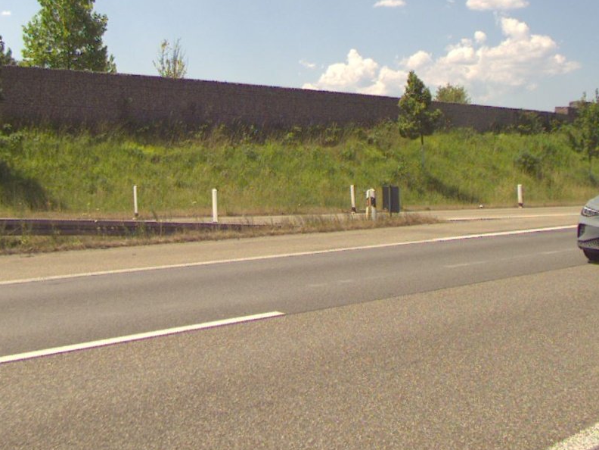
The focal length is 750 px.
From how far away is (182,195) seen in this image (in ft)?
95.6

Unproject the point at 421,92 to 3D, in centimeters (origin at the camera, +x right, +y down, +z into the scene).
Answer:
(625, -659, 3960)

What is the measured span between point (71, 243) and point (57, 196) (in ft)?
42.4

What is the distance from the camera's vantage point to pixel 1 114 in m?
28.9

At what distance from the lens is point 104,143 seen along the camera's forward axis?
30.2 m

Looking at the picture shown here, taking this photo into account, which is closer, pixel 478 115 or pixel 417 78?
pixel 417 78

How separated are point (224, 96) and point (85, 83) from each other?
736cm

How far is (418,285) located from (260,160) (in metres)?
24.7

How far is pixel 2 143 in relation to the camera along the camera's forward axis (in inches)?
1090

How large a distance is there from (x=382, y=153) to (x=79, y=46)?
1761 cm

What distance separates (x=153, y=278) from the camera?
1008cm

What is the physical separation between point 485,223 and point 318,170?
14608 mm

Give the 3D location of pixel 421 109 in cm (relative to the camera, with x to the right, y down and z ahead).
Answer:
(605, -558, 3837)

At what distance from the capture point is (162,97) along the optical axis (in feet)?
110

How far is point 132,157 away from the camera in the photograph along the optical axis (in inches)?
1190

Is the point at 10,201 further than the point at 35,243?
Yes

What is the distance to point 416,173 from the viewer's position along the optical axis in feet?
128

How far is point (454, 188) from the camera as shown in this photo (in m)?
39.4

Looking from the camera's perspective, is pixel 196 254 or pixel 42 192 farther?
pixel 42 192

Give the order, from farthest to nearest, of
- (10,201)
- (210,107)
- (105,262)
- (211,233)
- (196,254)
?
(210,107)
(10,201)
(211,233)
(196,254)
(105,262)

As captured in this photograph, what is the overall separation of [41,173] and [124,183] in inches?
127

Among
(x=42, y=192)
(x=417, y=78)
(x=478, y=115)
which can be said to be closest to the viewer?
(x=42, y=192)

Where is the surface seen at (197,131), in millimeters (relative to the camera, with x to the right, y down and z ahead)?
(-4652, -4103, 33875)
